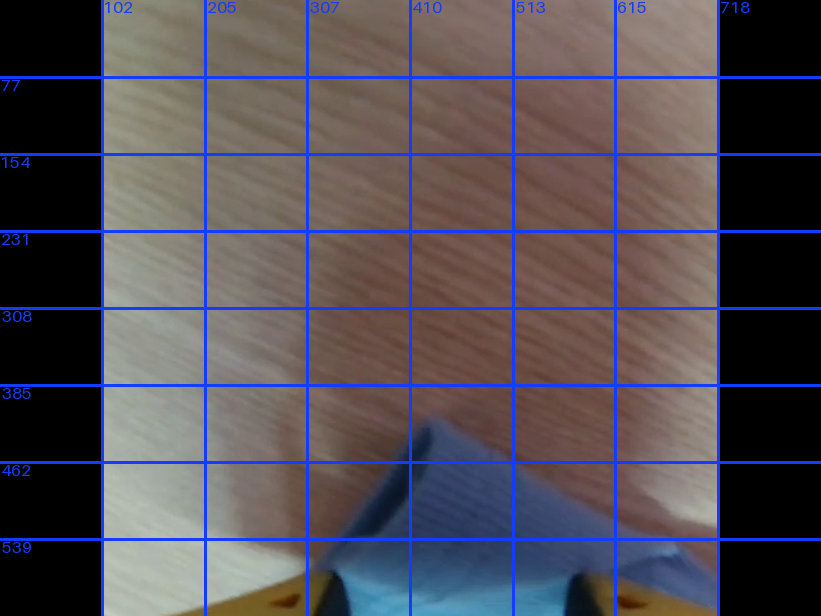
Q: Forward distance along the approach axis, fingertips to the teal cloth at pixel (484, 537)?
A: 5 millimetres
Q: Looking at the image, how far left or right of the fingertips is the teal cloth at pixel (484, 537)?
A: right: 4 millimetres
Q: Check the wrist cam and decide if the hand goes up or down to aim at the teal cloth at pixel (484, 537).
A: up
